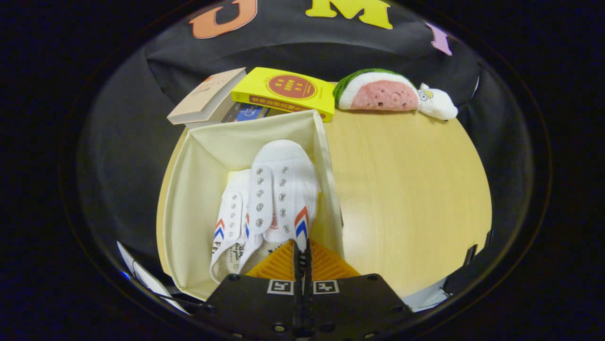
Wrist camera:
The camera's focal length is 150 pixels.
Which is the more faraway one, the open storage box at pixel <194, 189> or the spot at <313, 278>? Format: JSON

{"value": "open storage box at pixel <194, 189>"}

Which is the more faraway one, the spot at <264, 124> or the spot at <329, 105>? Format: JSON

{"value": "spot at <329, 105>"}

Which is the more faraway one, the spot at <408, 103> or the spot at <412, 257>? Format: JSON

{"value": "spot at <408, 103>"}

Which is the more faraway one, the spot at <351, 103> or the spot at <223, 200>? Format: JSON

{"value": "spot at <351, 103>"}

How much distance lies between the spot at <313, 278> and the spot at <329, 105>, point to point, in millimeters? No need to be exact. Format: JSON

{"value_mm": 389}

